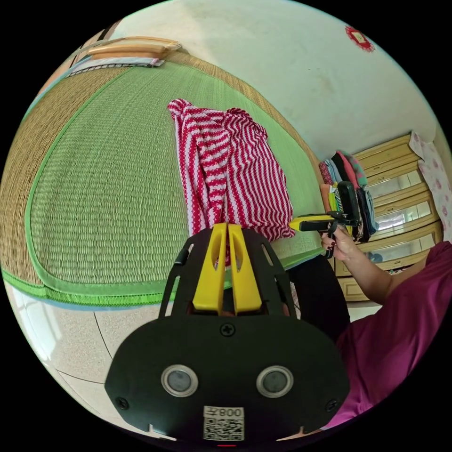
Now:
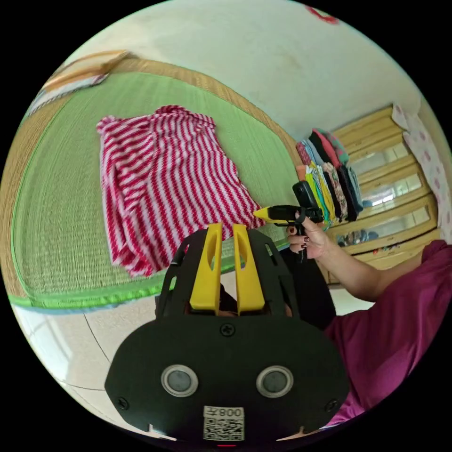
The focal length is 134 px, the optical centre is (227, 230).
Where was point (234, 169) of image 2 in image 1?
[285, 180]
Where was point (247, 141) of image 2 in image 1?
[288, 155]
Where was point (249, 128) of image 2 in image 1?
[287, 142]
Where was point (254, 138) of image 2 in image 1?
[291, 152]
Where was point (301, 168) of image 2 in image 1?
[325, 187]
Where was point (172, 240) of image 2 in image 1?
hidden
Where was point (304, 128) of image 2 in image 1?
[328, 149]
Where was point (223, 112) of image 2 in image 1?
[269, 123]
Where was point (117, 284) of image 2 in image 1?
hidden
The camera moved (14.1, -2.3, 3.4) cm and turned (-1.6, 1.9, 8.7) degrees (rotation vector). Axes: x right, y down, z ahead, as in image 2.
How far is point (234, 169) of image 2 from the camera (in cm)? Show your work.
Same point in image 1: (285, 180)
Lens distortion: too large to triangulate
Depth ≈ 39.8 cm
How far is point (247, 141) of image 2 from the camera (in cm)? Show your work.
Same point in image 1: (288, 155)
Lens distortion: too large to triangulate
Depth ≈ 58.3 cm
